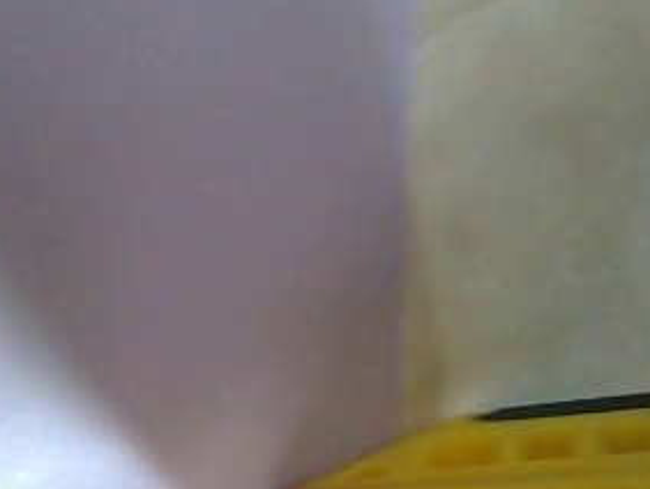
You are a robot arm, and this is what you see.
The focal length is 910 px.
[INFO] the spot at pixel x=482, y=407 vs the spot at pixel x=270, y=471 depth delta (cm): 2.2
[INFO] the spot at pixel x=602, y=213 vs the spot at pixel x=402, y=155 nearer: spot at pixel x=402, y=155
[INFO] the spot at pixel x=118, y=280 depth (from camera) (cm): 11.0
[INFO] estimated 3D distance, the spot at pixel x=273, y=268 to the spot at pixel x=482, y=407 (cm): 5.0
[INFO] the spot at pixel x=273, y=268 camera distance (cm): 12.2
